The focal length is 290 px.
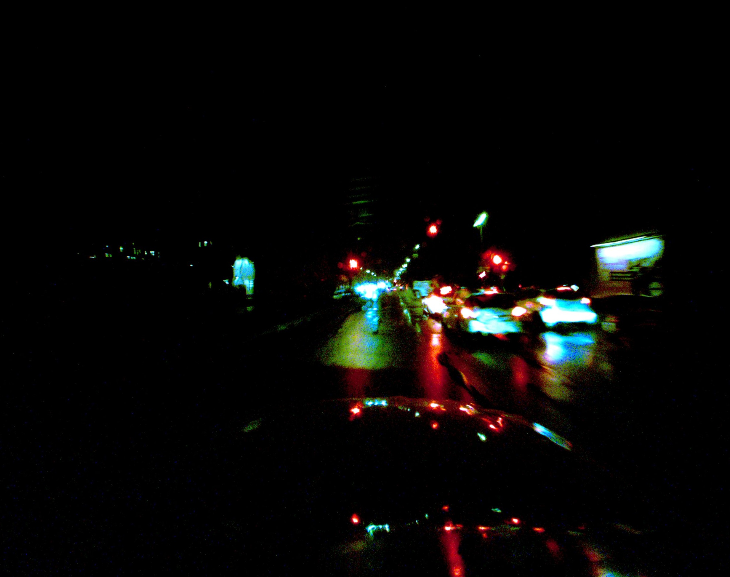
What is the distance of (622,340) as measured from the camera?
20.8ft

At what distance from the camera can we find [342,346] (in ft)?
24.3

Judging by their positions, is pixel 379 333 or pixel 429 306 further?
pixel 429 306

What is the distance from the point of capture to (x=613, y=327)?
656cm

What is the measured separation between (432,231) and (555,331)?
49.2 feet

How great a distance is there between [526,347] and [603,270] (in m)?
11.9

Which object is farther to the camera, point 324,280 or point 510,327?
point 324,280

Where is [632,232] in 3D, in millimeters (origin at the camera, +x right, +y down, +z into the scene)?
(12407, -2577, 13152)

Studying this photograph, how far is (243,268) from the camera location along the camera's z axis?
31.2 ft

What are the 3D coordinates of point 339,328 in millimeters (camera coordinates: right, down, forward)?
(-925, 1443, 10625)

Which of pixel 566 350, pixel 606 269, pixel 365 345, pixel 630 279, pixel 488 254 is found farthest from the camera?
pixel 488 254

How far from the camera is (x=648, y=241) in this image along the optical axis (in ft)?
40.0

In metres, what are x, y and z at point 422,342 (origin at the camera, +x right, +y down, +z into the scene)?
(1.53, 1.41, 7.57)

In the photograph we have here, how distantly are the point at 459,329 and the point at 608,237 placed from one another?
12273 mm

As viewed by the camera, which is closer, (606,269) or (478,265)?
(606,269)

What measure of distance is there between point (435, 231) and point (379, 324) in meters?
14.6

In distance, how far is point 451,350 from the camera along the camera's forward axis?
6868mm

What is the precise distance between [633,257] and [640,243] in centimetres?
65

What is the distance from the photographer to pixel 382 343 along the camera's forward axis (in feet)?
24.8

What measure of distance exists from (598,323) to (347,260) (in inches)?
684

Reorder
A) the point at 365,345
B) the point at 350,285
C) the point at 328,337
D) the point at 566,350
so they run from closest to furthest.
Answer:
the point at 365,345 < the point at 328,337 < the point at 566,350 < the point at 350,285

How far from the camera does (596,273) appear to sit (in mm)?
15377

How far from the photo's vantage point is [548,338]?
780cm
